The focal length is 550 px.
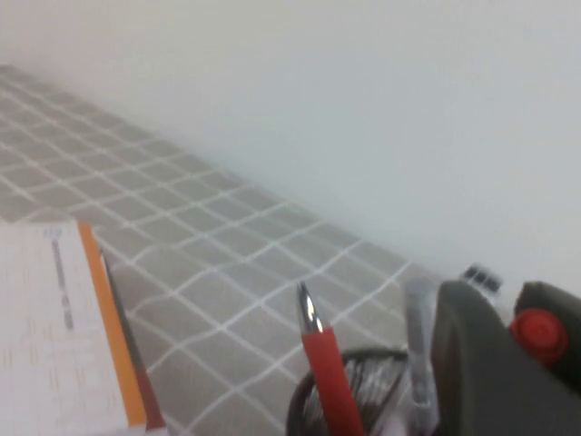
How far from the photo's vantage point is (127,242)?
46.1 cm

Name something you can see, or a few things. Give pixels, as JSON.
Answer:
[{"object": "red pen", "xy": [328, 377]}]

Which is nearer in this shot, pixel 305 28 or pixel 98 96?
pixel 305 28

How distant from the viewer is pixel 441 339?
4.21 inches

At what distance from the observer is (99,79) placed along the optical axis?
0.751 metres

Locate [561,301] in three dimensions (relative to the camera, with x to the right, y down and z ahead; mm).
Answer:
(51, 14, 102)

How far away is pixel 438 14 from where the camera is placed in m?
0.444

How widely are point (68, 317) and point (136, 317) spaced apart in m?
0.088

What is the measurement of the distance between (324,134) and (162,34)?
251 mm

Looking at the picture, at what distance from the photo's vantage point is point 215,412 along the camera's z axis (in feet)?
1.039

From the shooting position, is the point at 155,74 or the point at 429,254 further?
the point at 155,74

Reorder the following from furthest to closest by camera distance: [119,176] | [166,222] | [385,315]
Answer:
[119,176], [166,222], [385,315]

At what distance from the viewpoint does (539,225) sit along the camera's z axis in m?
0.444

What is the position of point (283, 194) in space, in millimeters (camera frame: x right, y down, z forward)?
(0, -32, 603)

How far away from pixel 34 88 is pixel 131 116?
167 millimetres

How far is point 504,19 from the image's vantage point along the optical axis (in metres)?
0.414

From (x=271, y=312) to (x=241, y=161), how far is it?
26.2 cm

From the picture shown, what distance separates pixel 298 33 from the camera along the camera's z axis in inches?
21.03
